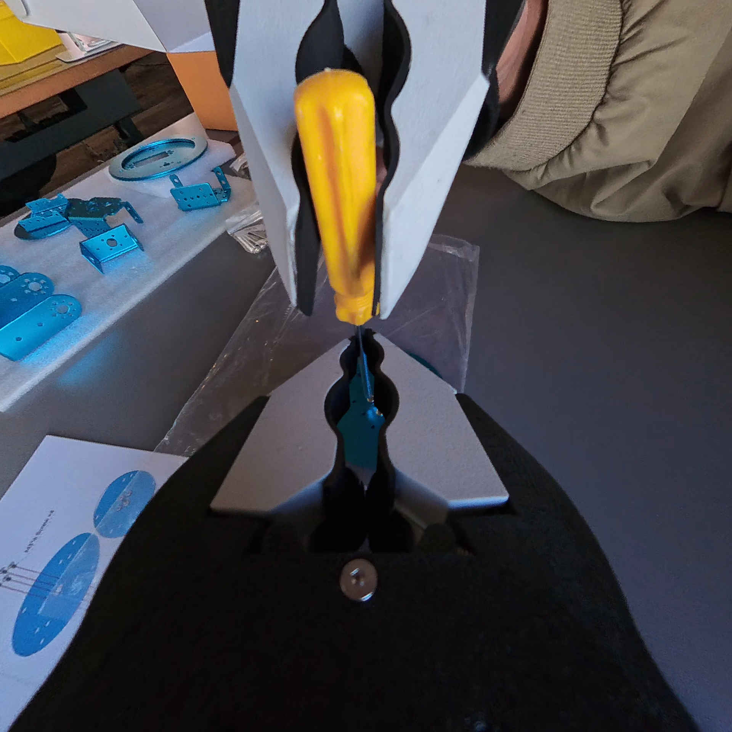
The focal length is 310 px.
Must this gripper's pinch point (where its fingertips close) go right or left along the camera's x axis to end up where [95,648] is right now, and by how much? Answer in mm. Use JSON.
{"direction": "left", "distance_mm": 40}

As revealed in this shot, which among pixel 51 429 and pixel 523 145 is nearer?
pixel 523 145

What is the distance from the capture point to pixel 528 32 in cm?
14.8

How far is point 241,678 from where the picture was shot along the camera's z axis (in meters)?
0.040

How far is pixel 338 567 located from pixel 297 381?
0.061m

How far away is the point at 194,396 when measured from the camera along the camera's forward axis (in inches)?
8.28

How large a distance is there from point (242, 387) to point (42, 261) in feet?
0.980

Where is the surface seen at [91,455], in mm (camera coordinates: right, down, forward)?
(-176, 57, 197)

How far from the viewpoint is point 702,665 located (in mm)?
118

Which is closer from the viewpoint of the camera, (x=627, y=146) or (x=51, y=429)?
(x=627, y=146)

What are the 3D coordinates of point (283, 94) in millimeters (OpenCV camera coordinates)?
(-22, -72, 81)

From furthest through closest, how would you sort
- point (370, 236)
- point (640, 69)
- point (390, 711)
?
point (640, 69)
point (370, 236)
point (390, 711)

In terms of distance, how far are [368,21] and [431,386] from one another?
0.405 ft

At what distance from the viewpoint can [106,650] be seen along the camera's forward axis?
1.79 inches

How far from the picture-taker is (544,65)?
0.154 metres

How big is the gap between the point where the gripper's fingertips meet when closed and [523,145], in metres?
0.158

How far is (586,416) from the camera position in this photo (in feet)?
0.567

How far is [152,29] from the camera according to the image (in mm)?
391

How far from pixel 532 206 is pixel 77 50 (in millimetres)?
1378

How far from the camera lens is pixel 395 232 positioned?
0.077 meters

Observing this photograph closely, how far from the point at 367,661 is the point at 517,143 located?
0.801ft

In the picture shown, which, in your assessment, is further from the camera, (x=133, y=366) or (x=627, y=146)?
(x=133, y=366)

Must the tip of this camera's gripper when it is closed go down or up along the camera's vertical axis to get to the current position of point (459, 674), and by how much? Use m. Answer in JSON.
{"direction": "down", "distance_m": 0.055}

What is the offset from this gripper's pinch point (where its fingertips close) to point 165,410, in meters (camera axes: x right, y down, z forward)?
(-0.136, 0.045, 0.056)

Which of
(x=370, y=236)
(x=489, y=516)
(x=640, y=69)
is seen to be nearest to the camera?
(x=489, y=516)

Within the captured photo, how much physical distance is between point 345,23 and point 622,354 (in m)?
0.216

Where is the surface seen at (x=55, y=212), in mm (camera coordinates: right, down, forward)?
(-346, -171, 342)
